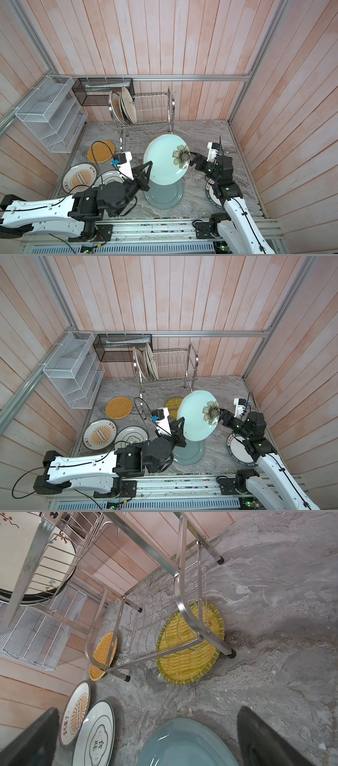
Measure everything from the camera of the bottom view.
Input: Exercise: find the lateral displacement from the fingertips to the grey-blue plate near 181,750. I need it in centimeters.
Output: 6.0 cm right
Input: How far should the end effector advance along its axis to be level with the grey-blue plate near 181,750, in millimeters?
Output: 114 mm
